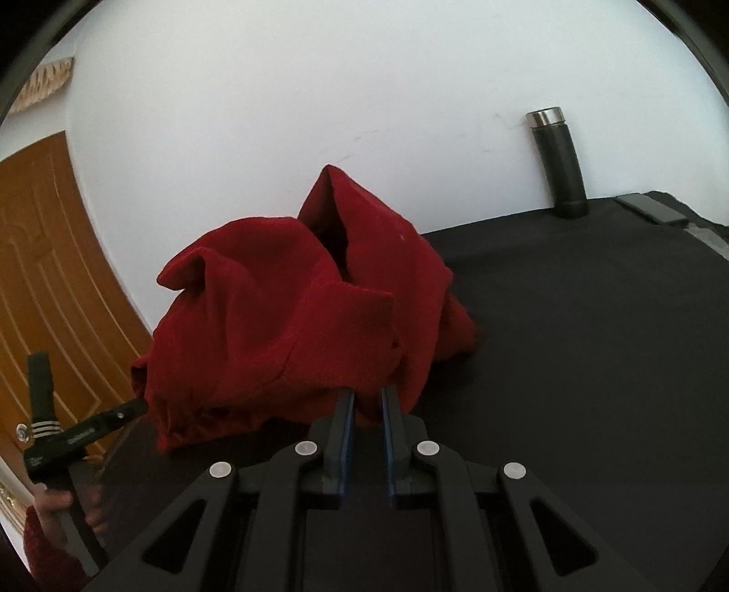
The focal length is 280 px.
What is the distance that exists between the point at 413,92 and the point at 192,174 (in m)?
0.596

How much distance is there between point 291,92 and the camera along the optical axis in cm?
42.4

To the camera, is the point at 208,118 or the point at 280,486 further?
the point at 208,118

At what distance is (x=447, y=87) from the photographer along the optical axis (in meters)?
0.356

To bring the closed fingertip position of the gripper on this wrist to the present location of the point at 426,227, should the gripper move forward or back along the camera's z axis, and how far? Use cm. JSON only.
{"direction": "forward", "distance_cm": 39.9}

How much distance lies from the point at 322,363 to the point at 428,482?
73 mm

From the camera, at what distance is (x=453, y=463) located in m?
0.070

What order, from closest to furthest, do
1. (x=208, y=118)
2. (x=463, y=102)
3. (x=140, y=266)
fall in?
(x=463, y=102), (x=208, y=118), (x=140, y=266)

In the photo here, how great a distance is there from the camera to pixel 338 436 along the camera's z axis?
87 millimetres

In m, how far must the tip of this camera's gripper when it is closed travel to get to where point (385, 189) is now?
0.483

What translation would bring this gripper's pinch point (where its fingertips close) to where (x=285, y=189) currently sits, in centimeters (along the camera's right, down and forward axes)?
(-18.0, -33.3, 42.9)

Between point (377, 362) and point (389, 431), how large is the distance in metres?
0.040

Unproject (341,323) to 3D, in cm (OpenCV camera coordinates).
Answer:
(-1.1, 0.0, 12.3)

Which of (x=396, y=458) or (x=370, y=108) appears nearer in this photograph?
(x=396, y=458)

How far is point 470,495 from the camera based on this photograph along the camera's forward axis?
5.7 centimetres

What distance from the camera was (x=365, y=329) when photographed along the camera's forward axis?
0.124 meters

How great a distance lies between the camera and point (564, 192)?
342 mm

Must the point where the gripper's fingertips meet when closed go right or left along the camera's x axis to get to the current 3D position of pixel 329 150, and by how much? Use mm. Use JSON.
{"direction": "left", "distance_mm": 76}

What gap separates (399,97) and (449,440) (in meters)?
0.540

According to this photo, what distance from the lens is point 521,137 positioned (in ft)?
1.205

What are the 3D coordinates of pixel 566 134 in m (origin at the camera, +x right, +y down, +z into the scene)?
(0.330, -0.309, 0.294)

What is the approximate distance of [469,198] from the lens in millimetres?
468

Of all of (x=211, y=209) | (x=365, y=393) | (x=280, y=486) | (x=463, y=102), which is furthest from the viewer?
(x=211, y=209)

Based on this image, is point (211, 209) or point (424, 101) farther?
point (211, 209)

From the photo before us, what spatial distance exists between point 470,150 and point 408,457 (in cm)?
52.1

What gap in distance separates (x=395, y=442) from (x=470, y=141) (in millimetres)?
520

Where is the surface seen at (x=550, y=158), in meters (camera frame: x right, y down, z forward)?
(0.302, -0.269, 0.328)
